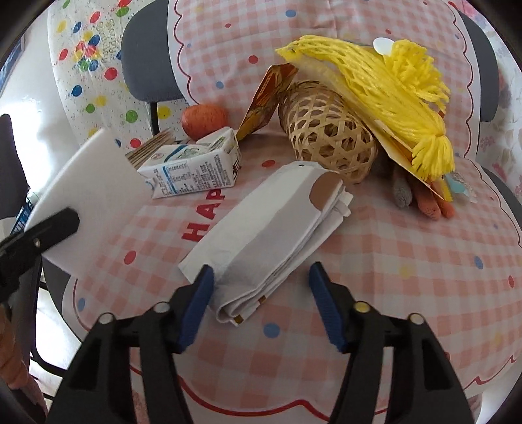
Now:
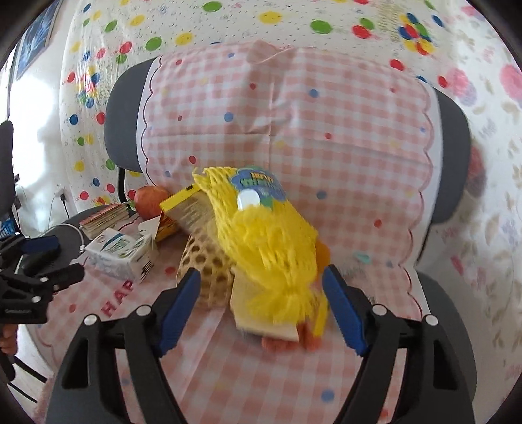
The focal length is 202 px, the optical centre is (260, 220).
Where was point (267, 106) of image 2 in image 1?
[325, 6]
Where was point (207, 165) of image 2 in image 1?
[272, 61]
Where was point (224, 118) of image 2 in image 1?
[286, 15]
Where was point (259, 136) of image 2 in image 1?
[324, 30]
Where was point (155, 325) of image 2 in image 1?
on the gripper
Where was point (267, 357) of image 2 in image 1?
[424, 227]
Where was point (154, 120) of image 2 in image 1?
[192, 36]
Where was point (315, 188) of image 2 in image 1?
hidden
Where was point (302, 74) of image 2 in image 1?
out of view
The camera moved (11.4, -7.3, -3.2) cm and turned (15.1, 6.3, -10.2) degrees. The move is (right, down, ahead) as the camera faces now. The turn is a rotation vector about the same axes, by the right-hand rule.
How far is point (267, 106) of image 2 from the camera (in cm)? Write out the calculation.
In image 1: (325, 6)
Lens distortion: too large to triangulate
Depth by eye ≈ 26.7 cm
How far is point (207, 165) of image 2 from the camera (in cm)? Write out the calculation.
In image 1: (272, 61)
Lens distortion: too large to triangulate
Depth by eye ≈ 31.8 cm
